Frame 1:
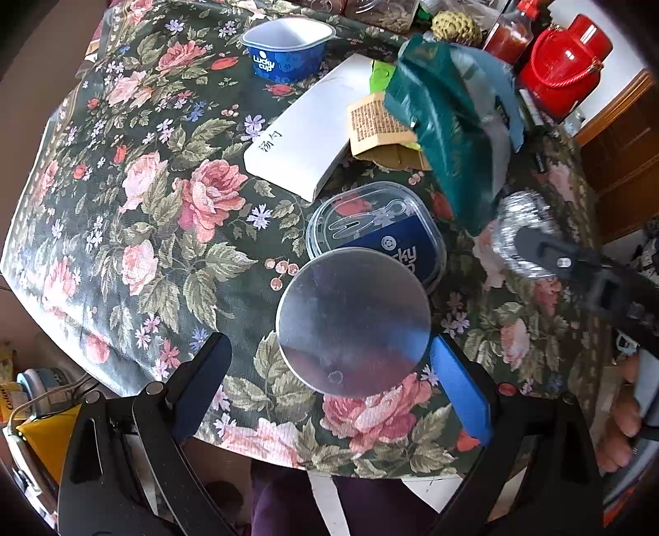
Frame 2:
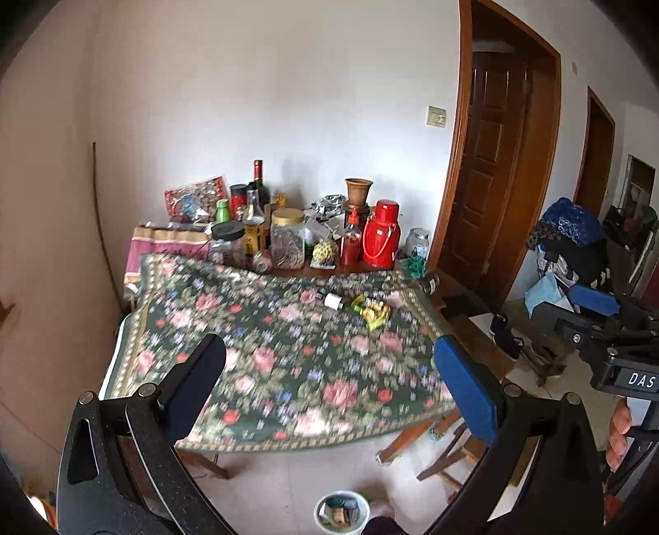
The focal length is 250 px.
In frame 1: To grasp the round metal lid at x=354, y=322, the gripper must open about 66 millimetres.
